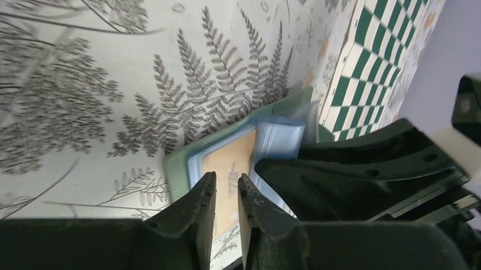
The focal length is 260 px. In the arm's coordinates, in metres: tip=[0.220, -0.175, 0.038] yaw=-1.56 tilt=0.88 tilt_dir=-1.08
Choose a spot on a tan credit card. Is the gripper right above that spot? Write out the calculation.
Tan credit card: at (229, 160)
Where the gripper would land: (201, 163)
Offset right in the image ≈ 0.025 m
Offset up in the image ≈ -0.009 m
Image right, in the arm's axes = (cos(yaw), sin(yaw)) = (cos(-1.56), sin(-1.56)) = (0.011, -1.000)
Image up, in the arm's axes = (-sin(yaw), cos(yaw)) = (1.000, 0.011)
Move = offset right × image right + offset up × image up = 0.025 × (0.011, -1.000) + (-0.009) × (1.000, 0.011) = (-0.009, -0.025) m
Goal = tip + move = (0.220, -0.175) + (-0.009, -0.025) = (0.211, -0.200) m
Distance to move = √((-0.009)² + (-0.025)²) = 0.027 m
Lined up (within 0.02 m)? 0.027 ≥ 0.02, so no
